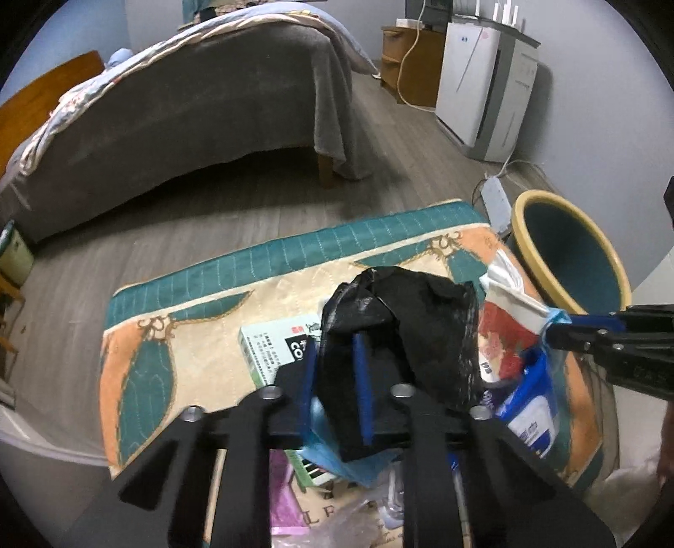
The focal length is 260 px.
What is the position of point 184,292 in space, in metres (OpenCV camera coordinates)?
(-0.165, 0.015, 0.245)

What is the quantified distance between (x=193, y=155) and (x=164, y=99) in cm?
19.1

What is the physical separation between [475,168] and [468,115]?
0.231 m

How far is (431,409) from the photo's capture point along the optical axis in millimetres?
68

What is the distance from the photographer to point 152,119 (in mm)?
458

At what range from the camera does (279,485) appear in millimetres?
150

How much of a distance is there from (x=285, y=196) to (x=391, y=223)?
49.8 centimetres

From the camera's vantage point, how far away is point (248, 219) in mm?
658

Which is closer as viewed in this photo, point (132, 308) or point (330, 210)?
point (132, 308)

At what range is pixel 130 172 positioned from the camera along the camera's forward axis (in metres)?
0.558

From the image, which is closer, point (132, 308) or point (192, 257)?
point (132, 308)

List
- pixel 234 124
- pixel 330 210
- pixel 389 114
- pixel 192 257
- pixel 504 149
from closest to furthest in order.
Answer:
pixel 234 124, pixel 192 257, pixel 330 210, pixel 504 149, pixel 389 114

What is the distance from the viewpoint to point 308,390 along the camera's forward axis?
0.082m

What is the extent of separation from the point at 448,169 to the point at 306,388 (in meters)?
0.946

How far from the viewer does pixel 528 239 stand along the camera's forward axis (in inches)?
9.93

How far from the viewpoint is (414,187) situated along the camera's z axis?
738mm

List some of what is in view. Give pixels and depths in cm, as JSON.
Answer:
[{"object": "white appliance", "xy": [484, 84], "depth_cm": 61.8}, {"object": "patterned cushion", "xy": [176, 303], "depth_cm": 23.8}, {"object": "crumpled black plastic bag", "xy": [421, 320], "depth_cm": 12.9}, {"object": "pink wrapper", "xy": [282, 489], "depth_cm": 14.8}, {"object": "green box", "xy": [274, 342], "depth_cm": 18.9}, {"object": "bed", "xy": [189, 105], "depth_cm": 45.9}]

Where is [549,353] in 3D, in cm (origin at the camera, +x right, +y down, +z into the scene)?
(14.3, 5.1, 12.7)
